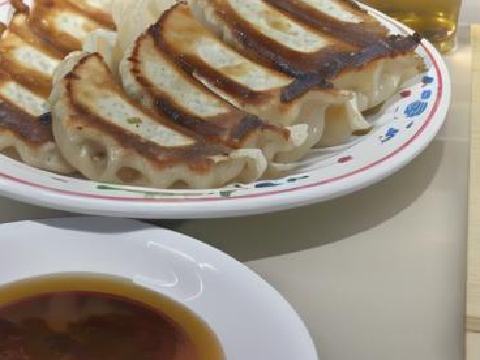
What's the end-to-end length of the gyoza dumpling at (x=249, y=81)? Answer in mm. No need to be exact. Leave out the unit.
91
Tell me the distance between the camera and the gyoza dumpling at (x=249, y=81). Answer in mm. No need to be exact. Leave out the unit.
861
